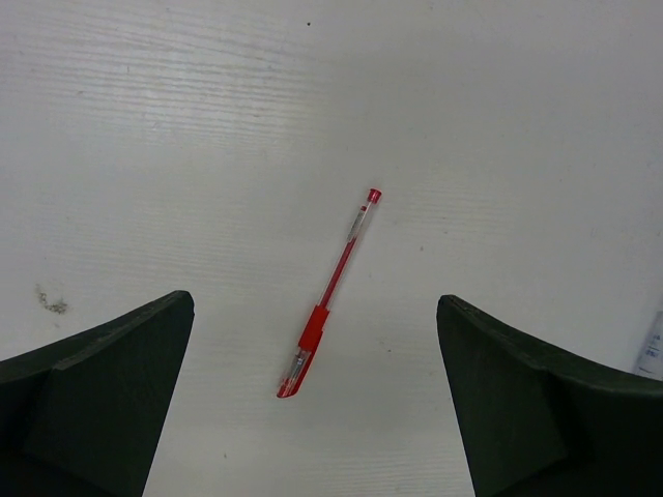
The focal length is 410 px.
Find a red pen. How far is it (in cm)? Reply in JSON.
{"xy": [312, 335], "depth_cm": 26.3}
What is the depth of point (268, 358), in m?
0.266
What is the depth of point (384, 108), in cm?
25.7
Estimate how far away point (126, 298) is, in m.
0.250
